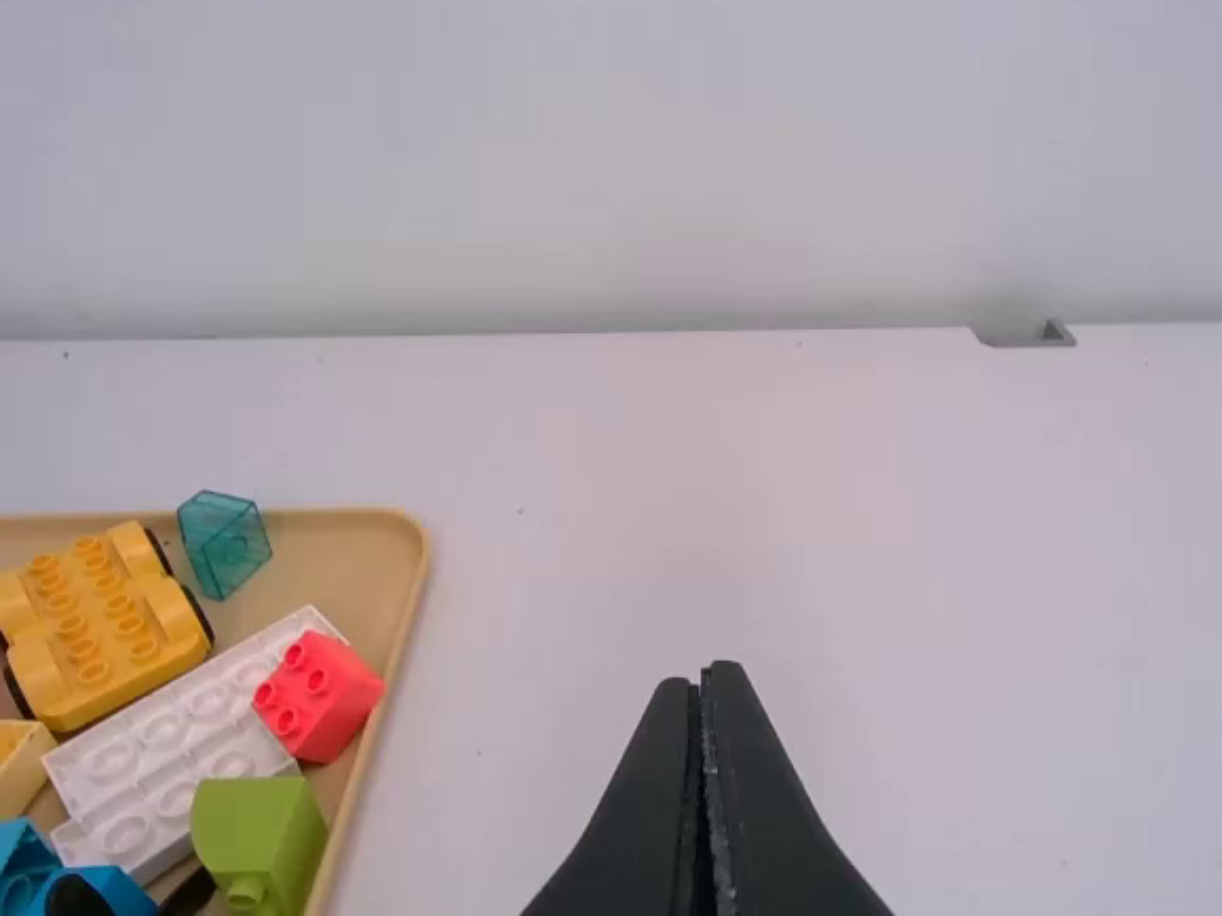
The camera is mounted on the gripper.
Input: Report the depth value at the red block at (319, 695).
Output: 11.2 in
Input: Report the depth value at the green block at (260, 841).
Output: 9.2 in
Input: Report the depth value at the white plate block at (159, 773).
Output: 10.6 in
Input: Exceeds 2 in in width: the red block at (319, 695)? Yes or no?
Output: No
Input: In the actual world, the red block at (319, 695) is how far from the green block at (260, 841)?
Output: 2.3 in
